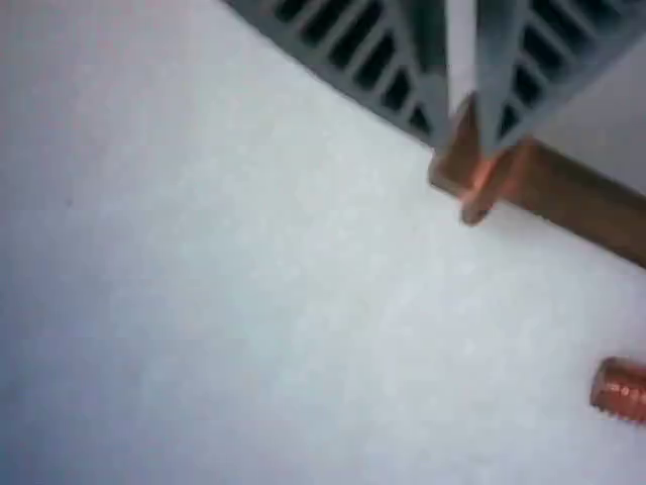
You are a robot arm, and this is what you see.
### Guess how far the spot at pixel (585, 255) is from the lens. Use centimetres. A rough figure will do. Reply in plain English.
The spot at pixel (585, 255) is at a depth of 16 cm.

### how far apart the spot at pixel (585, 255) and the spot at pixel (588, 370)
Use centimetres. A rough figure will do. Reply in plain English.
The spot at pixel (588, 370) lies at a distance from the spot at pixel (585, 255) of about 4 cm.

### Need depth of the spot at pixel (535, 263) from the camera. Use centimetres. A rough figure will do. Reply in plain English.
From the lens, the spot at pixel (535, 263) is about 16 cm away.

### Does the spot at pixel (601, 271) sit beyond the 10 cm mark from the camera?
yes

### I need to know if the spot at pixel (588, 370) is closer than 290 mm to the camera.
yes

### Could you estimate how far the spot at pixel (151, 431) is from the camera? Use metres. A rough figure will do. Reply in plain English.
The spot at pixel (151, 431) is at a depth of 0.15 m.

